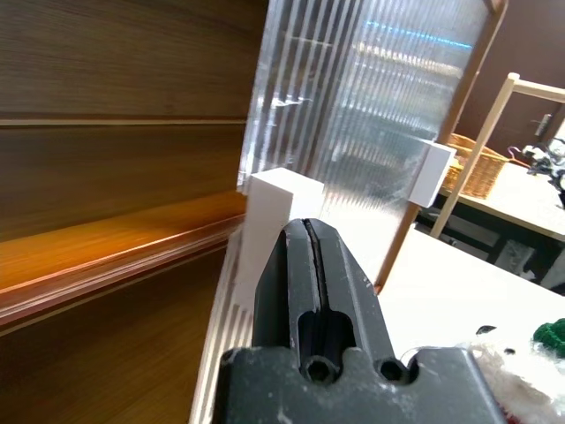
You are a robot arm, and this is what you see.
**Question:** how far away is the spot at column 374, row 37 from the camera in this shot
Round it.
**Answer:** Depth: 15 cm.

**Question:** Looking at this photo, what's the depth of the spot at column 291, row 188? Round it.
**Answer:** The depth is 11 cm.

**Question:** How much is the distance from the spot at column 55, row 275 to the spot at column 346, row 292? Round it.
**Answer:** 14 cm or so.

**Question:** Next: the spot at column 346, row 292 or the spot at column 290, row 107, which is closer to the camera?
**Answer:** It looks like the spot at column 346, row 292 is nearer.

